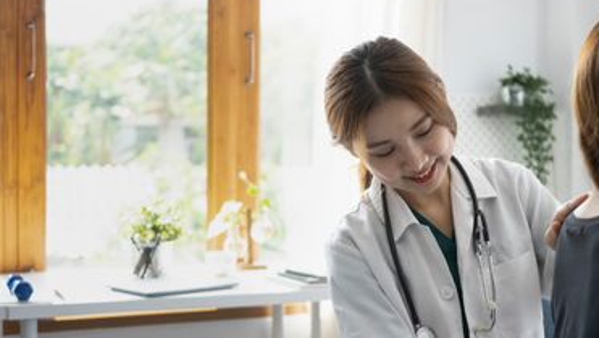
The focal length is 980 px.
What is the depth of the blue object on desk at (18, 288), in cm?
253.3
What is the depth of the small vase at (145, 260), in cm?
296.9
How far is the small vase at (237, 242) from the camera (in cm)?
328.7
